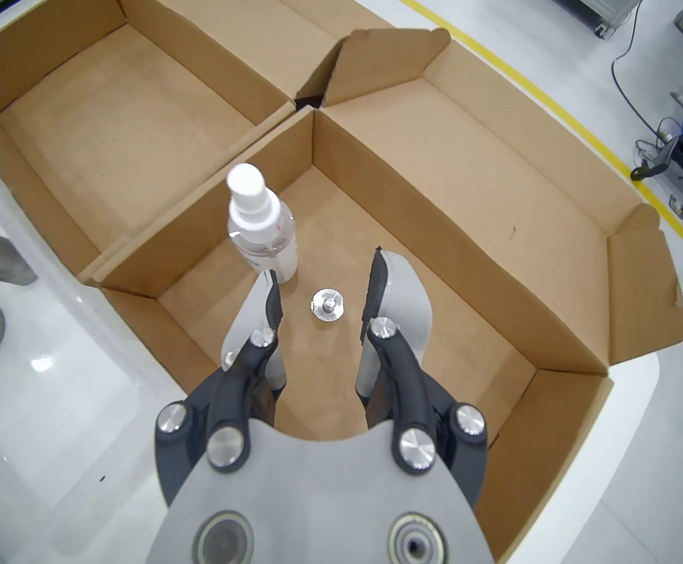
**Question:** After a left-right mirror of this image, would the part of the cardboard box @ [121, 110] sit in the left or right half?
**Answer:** right

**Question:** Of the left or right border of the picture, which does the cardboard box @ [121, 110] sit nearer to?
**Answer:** left

